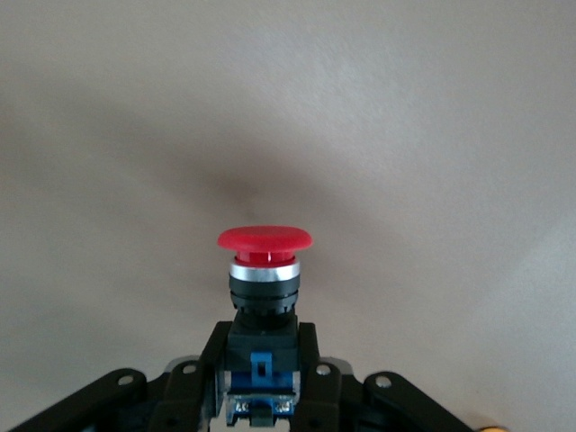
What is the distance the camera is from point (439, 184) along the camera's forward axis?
240 mm

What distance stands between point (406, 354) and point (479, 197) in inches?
5.27

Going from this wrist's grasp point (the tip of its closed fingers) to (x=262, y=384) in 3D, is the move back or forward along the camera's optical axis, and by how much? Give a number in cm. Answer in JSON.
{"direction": "back", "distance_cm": 2.7}

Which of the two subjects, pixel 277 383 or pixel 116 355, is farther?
pixel 116 355

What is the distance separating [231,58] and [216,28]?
0.064ft

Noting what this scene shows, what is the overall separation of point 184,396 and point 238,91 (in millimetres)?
182

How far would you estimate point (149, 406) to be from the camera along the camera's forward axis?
0.11 meters

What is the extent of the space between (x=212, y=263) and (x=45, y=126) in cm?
14.5

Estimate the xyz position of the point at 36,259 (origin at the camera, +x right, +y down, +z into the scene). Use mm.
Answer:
(-189, 31, 256)

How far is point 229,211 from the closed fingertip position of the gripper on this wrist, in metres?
0.11

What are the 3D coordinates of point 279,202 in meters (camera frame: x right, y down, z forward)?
(-0.008, -0.010, 0.244)

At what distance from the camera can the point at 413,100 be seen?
0.23 meters

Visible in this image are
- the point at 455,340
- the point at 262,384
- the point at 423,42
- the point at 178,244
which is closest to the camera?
the point at 262,384

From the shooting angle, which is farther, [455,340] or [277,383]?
[455,340]

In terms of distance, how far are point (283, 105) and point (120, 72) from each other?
4.20 inches

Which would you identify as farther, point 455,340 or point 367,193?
point 455,340

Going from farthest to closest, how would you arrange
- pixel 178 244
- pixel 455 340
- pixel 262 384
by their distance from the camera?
pixel 455 340
pixel 178 244
pixel 262 384

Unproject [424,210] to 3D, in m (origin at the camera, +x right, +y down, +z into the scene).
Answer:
(0.095, -0.005, 0.246)

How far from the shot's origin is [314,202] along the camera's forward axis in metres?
0.24

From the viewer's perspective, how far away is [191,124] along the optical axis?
9.08 inches

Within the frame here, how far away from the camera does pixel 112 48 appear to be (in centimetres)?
21.8

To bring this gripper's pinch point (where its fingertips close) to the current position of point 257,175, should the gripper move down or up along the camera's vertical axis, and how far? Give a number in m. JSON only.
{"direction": "up", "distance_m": 0.089}

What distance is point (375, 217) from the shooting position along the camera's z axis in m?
0.25

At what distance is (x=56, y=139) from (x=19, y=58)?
0.05m

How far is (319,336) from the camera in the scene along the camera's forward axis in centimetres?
27.2

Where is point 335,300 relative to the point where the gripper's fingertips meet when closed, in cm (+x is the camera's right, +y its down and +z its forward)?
(4.5, 0.3, 10.0)

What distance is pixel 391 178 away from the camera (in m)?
0.24
